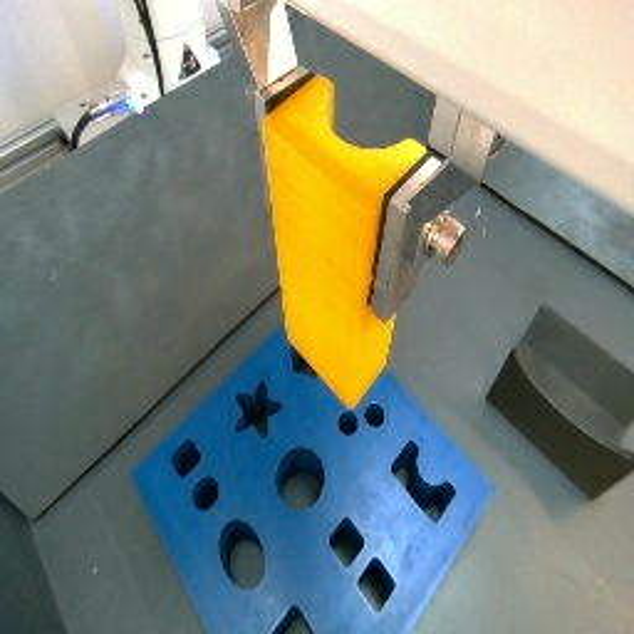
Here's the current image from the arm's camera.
The picture puts the spot at pixel (75,605) at a depth of 34.3 centimeters.
The camera sees the blue board near (199,486) at a depth of 34.5 centimeters.
Measured in 3D, the distance from the spot at pixel (261,551) to the blue board near (199,486) is 7.4 centimeters.
